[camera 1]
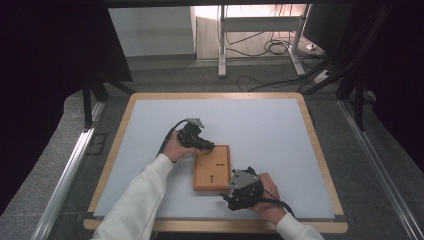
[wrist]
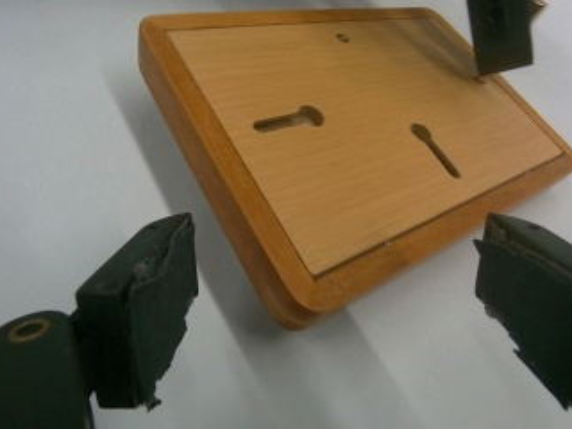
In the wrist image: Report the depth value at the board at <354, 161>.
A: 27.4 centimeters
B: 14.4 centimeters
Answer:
B: 14.4 centimeters
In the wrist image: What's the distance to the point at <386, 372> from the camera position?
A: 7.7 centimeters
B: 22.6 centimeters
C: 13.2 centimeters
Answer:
C: 13.2 centimeters
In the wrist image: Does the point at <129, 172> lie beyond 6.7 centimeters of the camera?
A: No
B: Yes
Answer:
B: Yes
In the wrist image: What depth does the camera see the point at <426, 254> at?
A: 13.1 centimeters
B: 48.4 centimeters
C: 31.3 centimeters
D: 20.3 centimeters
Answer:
A: 13.1 centimeters
